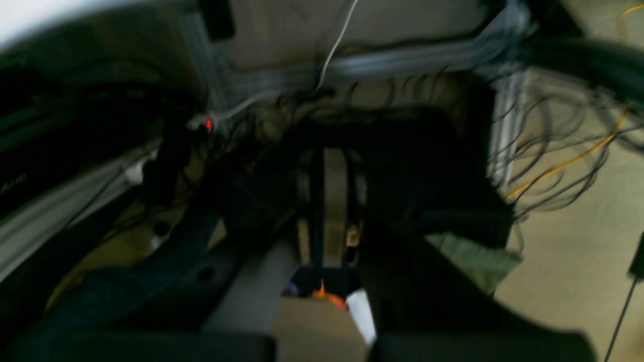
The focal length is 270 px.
[request] From where this photo was taken, how far away is the spot at column 332, row 212? Roughly is fine. Don't use digits.
[reply] Eighty-six millimetres.
[request] Compute the depth of the spot at column 448, row 346 in camera coordinates. Roughly is fine. Don't use digits.
[reply] Thirty-nine millimetres.
[request] Please determine how far apart the spot at column 392, row 347 and the spot at column 332, row 212 are. Roughly is fine. Don't use digits.
[reply] Forty-nine millimetres.
[request] Camera-to-spot at column 392, row 347 range? Roughly is fine. Don't use digits.
[reply] Forty millimetres.
